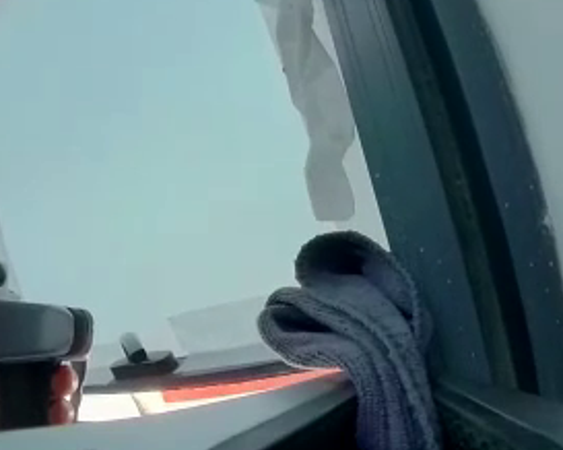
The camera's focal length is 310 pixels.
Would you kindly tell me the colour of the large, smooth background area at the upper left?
It is a pale blue-green colour.
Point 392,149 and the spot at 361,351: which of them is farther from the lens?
point 392,149
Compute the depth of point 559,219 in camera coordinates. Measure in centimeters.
7.5 cm
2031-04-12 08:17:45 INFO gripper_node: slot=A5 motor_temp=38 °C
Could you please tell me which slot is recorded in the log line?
The slot recorded in the log line is A5.
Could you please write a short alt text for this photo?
A folded knitted fabric item rests beside a dark frame against a pale, plain background.
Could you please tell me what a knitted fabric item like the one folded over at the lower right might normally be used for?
Soft knitted fabric like this is normally used for clothing, such as socks or other warm garments.
